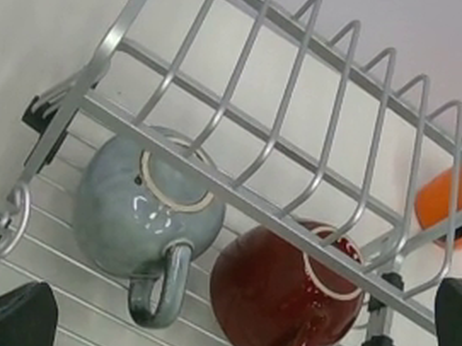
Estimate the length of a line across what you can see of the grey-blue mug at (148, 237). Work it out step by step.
Actual span ≈ 8.3 cm
Edges: (75, 201), (191, 259)
Span in the image = √((191 - 75)² + (259 - 201)²) = 130 px
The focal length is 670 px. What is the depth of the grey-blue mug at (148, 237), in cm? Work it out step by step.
Distance = focal length × actual span / span in the image = 670 × 8.3 / 130 = 42.8 cm
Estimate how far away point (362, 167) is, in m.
0.723
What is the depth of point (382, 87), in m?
0.441
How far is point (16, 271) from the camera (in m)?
0.466
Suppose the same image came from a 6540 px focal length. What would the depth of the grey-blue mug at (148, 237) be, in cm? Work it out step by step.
Distance = focal length × actual span / span in the image = 6540 × 8.3 / 130 = 417.6 cm
